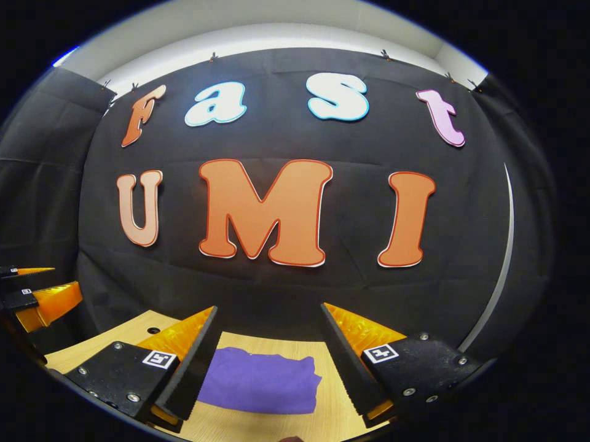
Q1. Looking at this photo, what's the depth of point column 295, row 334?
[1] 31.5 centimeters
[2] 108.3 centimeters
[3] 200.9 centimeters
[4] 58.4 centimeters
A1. 4

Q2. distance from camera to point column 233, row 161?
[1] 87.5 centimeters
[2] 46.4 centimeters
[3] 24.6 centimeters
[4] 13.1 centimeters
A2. 2

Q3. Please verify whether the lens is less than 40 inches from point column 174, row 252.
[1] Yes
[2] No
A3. 1

